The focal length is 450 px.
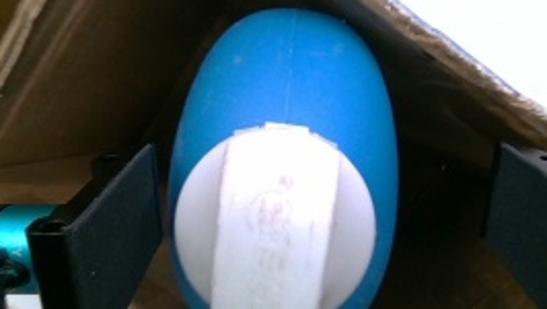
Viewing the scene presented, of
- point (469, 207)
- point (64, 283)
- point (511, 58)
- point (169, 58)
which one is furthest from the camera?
point (511, 58)

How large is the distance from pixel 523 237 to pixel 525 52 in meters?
0.208

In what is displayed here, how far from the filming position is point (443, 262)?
0.184 metres

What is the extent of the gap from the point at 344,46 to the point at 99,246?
0.059 meters

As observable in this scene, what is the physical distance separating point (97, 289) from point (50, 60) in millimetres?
80

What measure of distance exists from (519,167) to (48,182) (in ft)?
0.466

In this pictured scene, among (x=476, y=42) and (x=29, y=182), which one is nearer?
(x=29, y=182)

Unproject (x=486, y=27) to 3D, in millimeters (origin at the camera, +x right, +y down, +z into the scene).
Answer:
(123, -73, 254)

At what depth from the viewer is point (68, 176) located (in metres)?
0.169

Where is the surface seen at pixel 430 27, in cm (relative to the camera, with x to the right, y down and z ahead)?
(3.5, -2.8, 9.8)

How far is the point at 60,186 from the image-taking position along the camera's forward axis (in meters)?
0.158

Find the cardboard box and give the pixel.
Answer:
(3, 36)

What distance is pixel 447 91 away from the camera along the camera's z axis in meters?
0.115

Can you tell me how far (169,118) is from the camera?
0.871ft

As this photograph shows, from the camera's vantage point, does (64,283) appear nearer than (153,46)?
Yes

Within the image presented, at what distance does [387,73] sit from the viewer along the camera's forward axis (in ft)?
0.447

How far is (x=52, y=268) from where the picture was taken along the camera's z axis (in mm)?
67

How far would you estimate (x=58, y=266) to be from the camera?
6.7 cm
